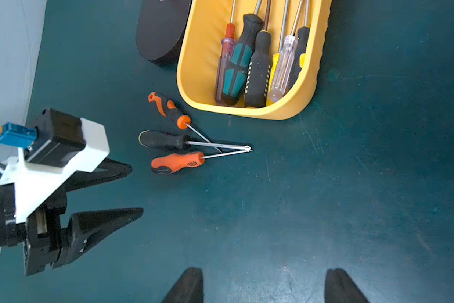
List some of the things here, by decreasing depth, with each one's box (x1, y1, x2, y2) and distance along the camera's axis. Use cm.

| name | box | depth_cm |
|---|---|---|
| orange screwdriver | [148, 92, 223, 153] | 38.3 |
| black screwdriver | [138, 130, 251, 151] | 34.9 |
| orange screwdriver | [151, 147, 252, 174] | 33.7 |

